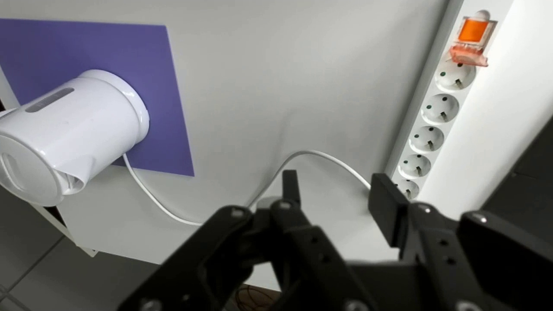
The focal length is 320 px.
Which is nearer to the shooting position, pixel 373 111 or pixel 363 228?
pixel 373 111

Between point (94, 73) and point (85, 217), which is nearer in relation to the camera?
point (94, 73)

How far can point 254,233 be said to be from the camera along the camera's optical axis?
0.116m

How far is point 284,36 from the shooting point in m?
0.402

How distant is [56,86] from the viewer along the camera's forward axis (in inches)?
21.01

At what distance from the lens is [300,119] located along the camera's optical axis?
465mm

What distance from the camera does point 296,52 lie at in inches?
16.17

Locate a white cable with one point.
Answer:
(323, 154)

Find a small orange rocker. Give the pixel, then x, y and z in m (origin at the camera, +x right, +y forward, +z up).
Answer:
(473, 30), at (0.195, 0.318, 0.127)

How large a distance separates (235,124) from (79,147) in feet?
0.696

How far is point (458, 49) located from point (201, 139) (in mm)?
384

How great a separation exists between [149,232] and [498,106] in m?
0.692

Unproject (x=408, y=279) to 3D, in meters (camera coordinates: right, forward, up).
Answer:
(0.037, 0.090, -0.035)

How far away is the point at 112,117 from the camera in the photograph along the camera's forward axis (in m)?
0.460

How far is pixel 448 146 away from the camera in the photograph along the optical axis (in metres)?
0.437

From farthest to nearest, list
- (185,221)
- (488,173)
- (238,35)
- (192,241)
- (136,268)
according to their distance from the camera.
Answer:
(136,268), (185,221), (488,173), (238,35), (192,241)

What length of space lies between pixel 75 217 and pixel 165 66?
504mm

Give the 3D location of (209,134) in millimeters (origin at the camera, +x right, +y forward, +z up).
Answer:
(-114, 520, 37)

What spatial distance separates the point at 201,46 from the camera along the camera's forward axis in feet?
1.434
